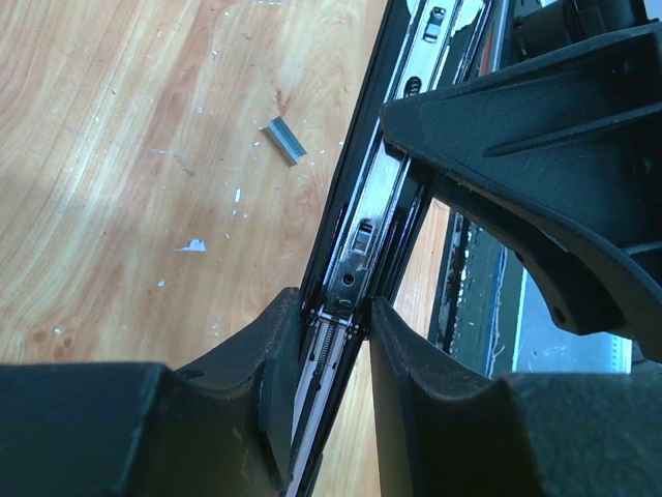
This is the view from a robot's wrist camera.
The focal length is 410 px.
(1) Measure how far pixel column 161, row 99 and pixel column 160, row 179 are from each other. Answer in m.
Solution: Approx. 0.045 metres
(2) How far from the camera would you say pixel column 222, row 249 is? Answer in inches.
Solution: Approx. 9.6 inches
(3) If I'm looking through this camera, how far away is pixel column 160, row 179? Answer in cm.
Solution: Approx. 22.2 centimetres
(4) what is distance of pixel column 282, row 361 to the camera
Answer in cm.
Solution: Approx. 9.8 centimetres
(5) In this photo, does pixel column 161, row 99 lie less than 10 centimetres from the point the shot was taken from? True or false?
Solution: False
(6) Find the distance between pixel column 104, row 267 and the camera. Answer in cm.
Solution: Approx. 20.2 centimetres
